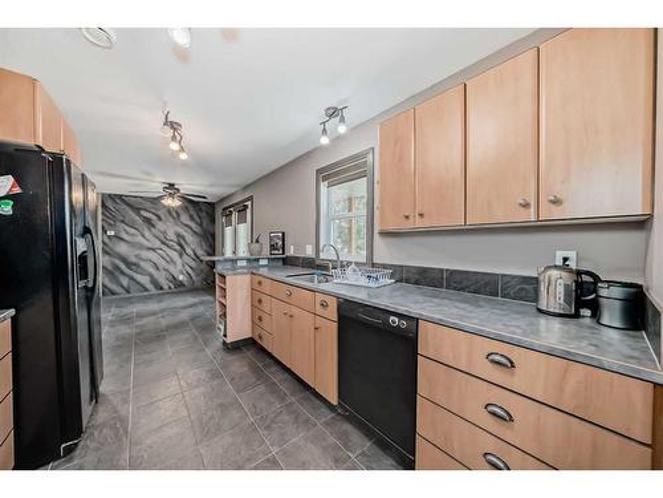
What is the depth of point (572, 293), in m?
1.03
